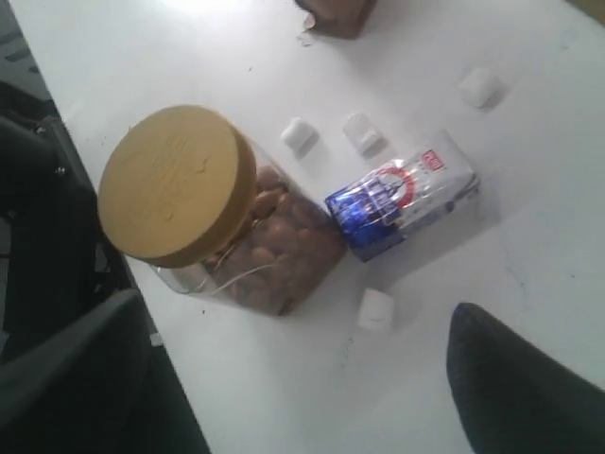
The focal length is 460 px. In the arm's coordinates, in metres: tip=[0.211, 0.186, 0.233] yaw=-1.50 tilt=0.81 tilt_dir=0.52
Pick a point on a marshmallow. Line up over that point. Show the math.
Marshmallow: at (376, 309)
Going straight down, the gripper lands at: (434, 363)
Error right in the picture: about -0.035 m
Error up in the picture: about 0.035 m
Picture right, in the arm's axes = (cos(yaw), sin(yaw)) = (cos(-1.50), sin(-1.50)) = (0.071, -0.997)
Picture up, in the arm's axes = (-sin(yaw), cos(yaw)) = (0.997, 0.071)
Move = error right * picture right + error up * picture up = -0.035 * (0.071, -0.997) + 0.035 * (0.997, 0.071) = (0.032, 0.037) m
Goal = tip + move = (0.211, 0.186) + (0.032, 0.037) = (0.243, 0.223) m
Distance to move = sqrt(0.032^2 + 0.037^2) = 0.049 m
Lined up before moving (within 0.02 m)? 0.049 >= 0.02, so no
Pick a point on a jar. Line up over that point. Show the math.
Jar: at (189, 190)
Going straight down, the gripper lands at: (434, 363)
Error right in the picture: about -0.096 m
Error up in the picture: about 0.081 m
Picture right, in the arm's axes = (cos(yaw), sin(yaw)) = (cos(-1.50), sin(-1.50)) = (0.071, -0.997)
Picture up, in the arm's axes = (-sin(yaw), cos(yaw)) = (0.997, 0.071)
Move = error right * picture right + error up * picture up = -0.096 * (0.071, -0.997) + 0.081 * (0.997, 0.071) = (0.074, 0.101) m
Goal = tip + move = (0.211, 0.186) + (0.074, 0.101) = (0.285, 0.287) m
Distance to move = sqrt(0.074^2 + 0.101^2) = 0.125 m
Lined up before moving (within 0.02 m)? 0.125 >= 0.02, so no
